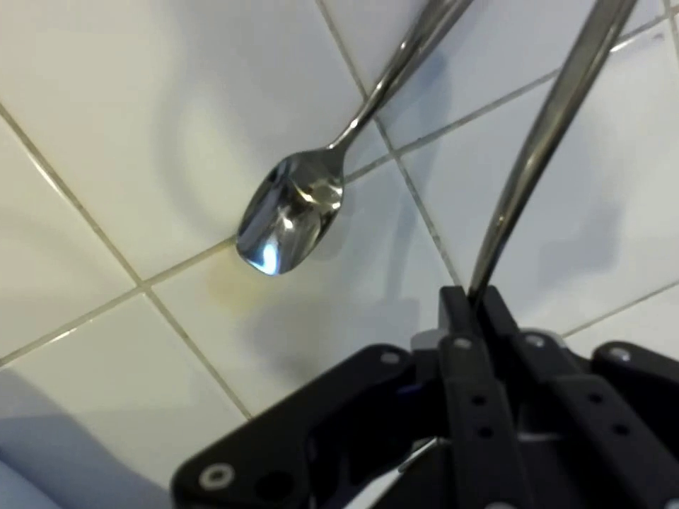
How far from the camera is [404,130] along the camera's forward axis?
0.648ft

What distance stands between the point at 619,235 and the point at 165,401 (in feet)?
0.709

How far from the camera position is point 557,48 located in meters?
0.188

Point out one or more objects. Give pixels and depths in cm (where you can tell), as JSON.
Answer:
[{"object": "silver fork", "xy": [552, 127]}, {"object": "spoon", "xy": [294, 211], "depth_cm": 19.1}]

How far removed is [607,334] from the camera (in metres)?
0.240

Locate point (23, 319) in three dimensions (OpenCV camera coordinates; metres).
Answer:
(-0.127, 0.026, 0.221)

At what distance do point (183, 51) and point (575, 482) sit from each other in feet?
0.570

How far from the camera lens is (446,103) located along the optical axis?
0.637 feet

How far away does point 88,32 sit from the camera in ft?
0.592

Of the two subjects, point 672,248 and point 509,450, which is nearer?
point 509,450

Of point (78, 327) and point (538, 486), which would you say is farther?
point (78, 327)

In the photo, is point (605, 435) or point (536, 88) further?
point (536, 88)

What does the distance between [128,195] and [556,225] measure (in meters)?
0.174

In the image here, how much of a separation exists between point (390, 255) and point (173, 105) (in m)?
0.100

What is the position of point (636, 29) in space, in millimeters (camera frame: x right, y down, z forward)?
(111, -84, 186)

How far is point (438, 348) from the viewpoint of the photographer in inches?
4.96

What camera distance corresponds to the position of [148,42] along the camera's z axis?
182 millimetres

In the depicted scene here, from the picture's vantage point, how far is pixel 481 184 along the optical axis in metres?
0.208
